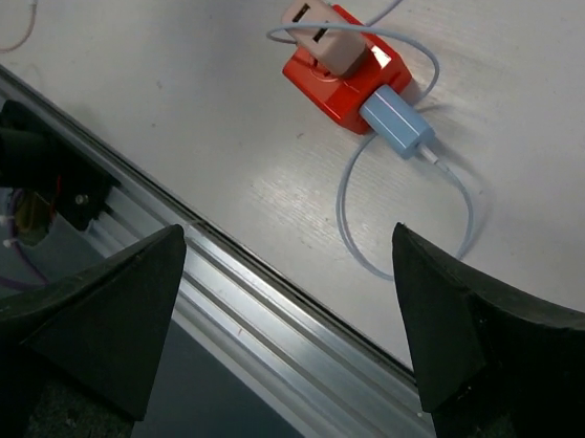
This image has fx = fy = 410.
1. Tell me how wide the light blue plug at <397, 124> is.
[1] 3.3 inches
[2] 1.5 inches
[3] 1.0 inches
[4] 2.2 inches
3
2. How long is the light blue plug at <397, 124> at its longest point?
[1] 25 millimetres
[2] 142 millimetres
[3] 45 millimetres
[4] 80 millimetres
3
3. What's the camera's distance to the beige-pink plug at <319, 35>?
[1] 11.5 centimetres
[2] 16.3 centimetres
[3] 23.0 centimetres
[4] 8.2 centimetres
3
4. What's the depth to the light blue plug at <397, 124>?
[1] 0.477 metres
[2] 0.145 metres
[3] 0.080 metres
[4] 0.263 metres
4
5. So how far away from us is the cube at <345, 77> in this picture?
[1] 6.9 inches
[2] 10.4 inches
2
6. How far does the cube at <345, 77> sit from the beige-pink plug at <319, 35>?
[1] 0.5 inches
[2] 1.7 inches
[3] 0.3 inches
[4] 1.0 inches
2
